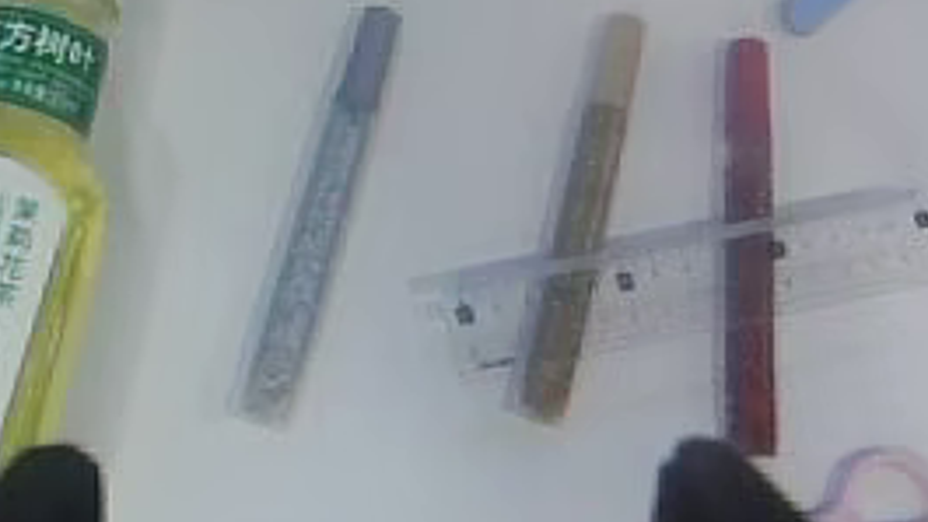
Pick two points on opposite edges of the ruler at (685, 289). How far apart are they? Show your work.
Physical size ≈ 3.2 cm
Edge pixels: (672, 226), (694, 332)
Size in the image = √((694 − 672)² + (332 − 226)²) = 108 px
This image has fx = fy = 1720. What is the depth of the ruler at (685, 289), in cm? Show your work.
Depth = focal length × physical size ÷ size in the image = 1720 × 3.2 ÷ 108 = 51.0 cm
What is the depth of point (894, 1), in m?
0.567
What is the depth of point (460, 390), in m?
0.496
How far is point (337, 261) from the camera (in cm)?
50.0
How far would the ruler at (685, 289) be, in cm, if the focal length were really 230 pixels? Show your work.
Depth = focal length × physical size ÷ size in the image = 230 × 3.2 ÷ 108 = 6.8 cm
